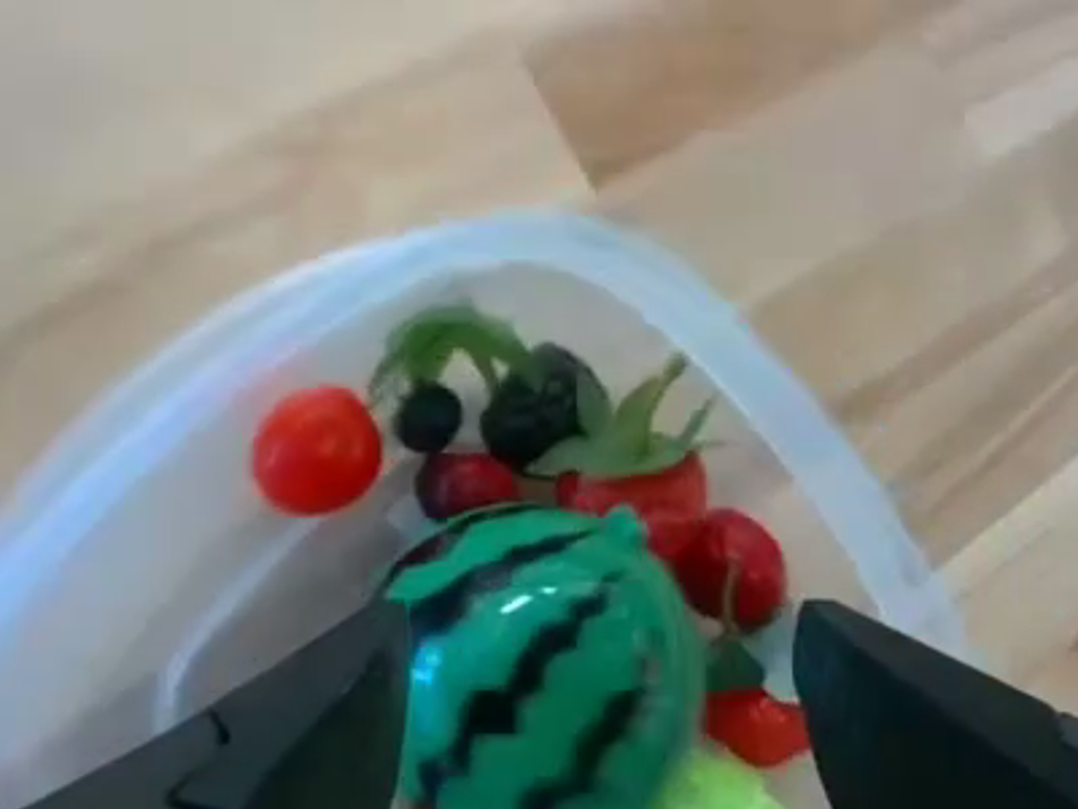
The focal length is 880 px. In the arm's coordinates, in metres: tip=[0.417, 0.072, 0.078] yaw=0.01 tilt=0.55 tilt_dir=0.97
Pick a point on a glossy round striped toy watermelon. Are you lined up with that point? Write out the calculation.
Glossy round striped toy watermelon: at (540, 675)
Going straight down, the gripper lands at: (582, 640)
Offset right in the picture ≈ -0.007 m
Offset up in the picture ≈ -0.005 m
Picture right, in the arm's axes = (cos(yaw), sin(yaw)) = (cos(0.01), sin(0.01)) = (1.000, 0.010)
Picture up, in the arm's axes = (-sin(yaw), cos(yaw)) = (-0.010, 1.000)
Move = offset right · picture right + offset up · picture up = -0.007 · (1.000, 0.010) + (-0.005) · (-0.010, 1.000) = (-0.007, -0.005) m
Target = tip + move = (0.417, 0.072) + (-0.007, -0.005) = (0.410, 0.067) m
Length of the move = √((-0.007)² + (-0.005)²) = 0.009 m
Lined up (within 0.02 m)? 0.009 < 0.02, so yes
